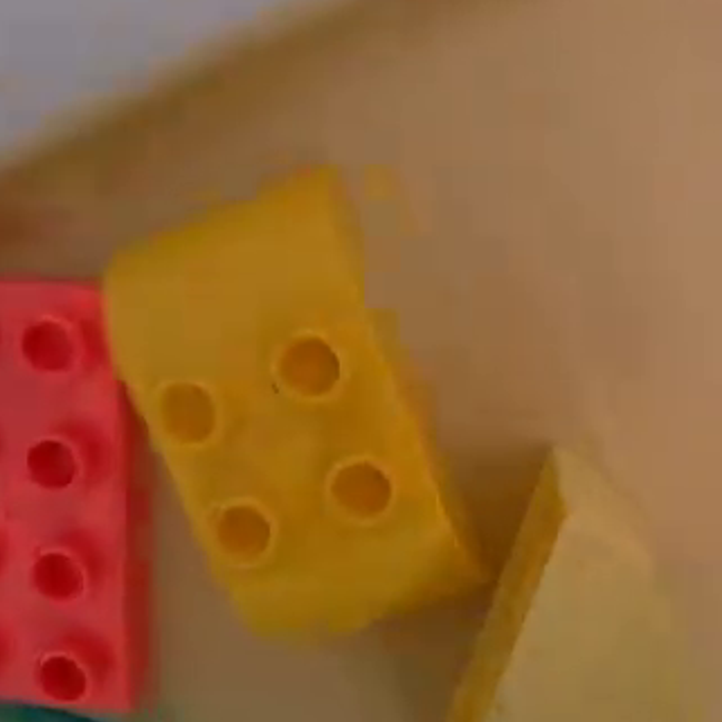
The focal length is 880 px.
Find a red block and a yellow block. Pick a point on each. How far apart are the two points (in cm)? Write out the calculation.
Red block: pixel (5, 502), depth ≈ 12.5 cm
Yellow block: pixel (257, 446), depth ≈ 11.3 cm
Difference in the image plane ≈ 3.9 cm
Depth difference = 12.5 - 11.3 = 1.2 cm
Straight-line distance = √(difference in the image plane² + depth difference²) = √(3.9² + 1.2²) = 4.1 cm
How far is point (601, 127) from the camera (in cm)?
11.6
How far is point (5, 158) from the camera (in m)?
0.12
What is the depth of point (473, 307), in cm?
12.4
